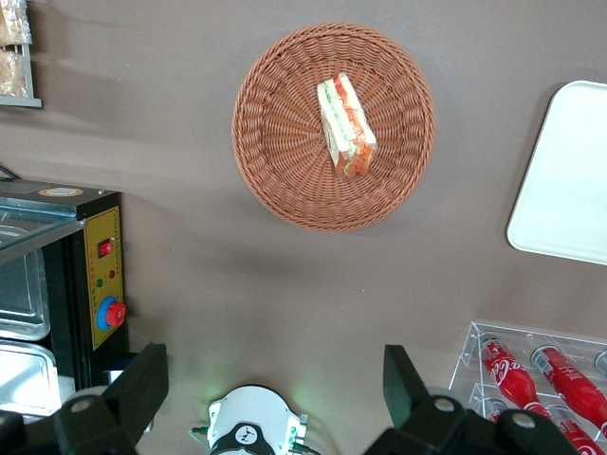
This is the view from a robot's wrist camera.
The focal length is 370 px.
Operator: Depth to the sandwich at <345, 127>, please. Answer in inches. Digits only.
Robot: 18.6
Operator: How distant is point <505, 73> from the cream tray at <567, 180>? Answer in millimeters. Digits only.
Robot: 196
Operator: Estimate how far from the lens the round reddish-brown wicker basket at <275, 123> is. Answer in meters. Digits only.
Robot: 0.575
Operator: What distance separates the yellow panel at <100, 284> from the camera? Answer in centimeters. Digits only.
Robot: 60.4
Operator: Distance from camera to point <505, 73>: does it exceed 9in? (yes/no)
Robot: yes
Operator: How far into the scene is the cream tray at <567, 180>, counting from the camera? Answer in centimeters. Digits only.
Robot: 57.6
